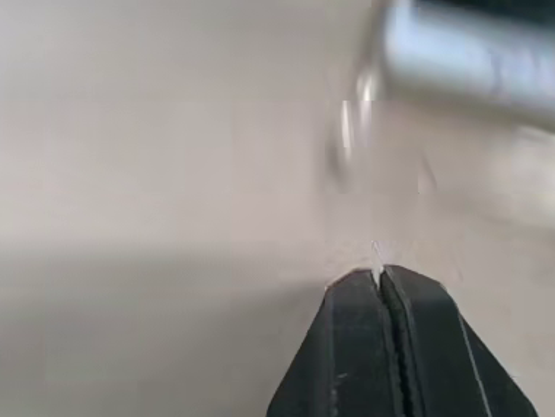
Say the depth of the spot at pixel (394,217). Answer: 0.109 m.
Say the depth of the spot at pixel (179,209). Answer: 0.115 m.
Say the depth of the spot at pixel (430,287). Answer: 0.081 m.
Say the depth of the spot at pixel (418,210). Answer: 0.110 m.
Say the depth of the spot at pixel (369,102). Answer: 0.121 m.
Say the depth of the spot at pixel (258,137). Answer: 0.122 m.
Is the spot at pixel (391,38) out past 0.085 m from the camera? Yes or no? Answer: Yes.
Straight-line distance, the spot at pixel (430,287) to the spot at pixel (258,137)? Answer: 0.055 m.
